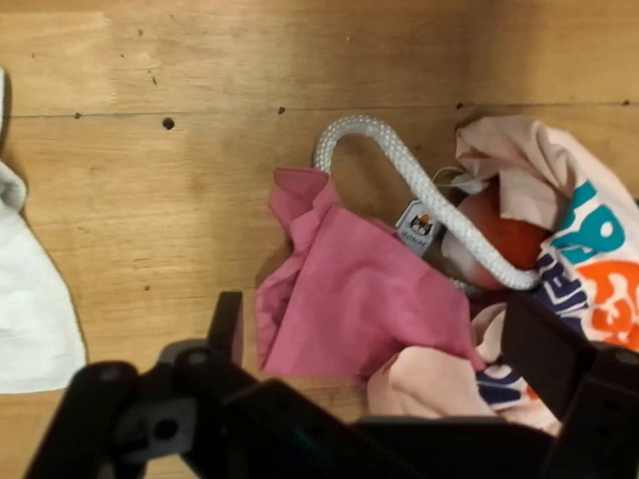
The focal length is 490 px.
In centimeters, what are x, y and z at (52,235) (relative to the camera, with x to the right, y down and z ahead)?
(-21.3, -0.3, 37.5)

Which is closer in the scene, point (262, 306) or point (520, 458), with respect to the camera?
point (520, 458)

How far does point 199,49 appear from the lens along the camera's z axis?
375 millimetres

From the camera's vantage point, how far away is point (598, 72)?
1.399 feet

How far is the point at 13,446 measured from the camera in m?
0.390

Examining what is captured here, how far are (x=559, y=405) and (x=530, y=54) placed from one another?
359 mm

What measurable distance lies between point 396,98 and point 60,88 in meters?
0.265

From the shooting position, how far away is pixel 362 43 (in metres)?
0.393

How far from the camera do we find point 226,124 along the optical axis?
38.5 centimetres

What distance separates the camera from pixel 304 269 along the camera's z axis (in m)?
0.368

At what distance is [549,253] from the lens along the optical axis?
35.1 cm

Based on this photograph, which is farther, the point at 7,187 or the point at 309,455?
the point at 7,187

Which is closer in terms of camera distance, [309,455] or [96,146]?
[309,455]

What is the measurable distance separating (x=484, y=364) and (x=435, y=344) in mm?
36

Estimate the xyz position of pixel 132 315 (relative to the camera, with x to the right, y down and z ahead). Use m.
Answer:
(-0.155, 0.062, 0.392)

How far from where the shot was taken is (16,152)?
14.32 inches

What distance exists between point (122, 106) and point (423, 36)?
0.804 feet
